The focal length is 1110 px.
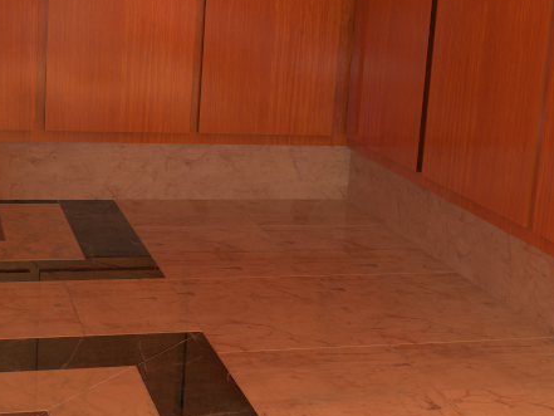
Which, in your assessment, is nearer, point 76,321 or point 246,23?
point 76,321

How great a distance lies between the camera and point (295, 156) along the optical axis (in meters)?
4.83

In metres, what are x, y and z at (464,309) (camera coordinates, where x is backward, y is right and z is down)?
(-3.51, 0.59, 0.32)

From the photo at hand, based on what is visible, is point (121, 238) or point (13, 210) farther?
point (13, 210)

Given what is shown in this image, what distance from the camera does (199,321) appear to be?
324cm

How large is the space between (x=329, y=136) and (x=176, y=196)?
715mm

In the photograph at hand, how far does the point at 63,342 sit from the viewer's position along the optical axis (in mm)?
2996

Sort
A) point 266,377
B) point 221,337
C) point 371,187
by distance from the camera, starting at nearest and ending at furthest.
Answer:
1. point 266,377
2. point 221,337
3. point 371,187

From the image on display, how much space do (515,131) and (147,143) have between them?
69.0 inches

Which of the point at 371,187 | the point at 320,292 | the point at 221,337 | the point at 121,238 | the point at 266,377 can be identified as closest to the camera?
the point at 266,377

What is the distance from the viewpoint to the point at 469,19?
3.70 meters

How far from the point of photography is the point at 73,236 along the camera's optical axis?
403cm

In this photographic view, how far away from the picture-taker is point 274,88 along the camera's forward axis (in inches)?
184

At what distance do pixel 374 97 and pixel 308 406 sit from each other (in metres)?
2.05

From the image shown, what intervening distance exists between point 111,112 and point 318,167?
956 millimetres

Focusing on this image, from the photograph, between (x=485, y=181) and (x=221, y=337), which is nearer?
(x=221, y=337)

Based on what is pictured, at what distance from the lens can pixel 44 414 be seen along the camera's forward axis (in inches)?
100

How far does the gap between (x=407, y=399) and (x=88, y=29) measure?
2.27m

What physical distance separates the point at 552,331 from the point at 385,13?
1.60 m

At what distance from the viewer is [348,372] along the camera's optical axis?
9.59 ft

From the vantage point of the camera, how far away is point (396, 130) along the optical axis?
4.29 metres

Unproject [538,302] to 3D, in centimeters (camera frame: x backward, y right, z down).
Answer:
(-340, 80, 29)

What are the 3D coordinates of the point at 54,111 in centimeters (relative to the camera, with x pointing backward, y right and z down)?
(-443, -88, -39)
